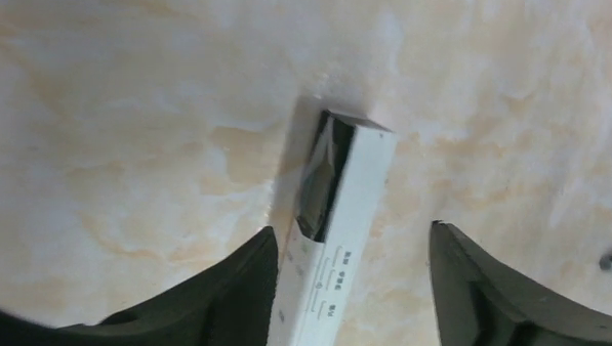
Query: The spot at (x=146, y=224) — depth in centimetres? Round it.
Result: 19
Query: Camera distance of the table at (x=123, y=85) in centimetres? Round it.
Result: 16
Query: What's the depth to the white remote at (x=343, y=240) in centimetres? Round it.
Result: 19
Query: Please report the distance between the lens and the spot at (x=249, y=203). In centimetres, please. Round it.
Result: 20
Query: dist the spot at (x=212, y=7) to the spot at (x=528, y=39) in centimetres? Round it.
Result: 16
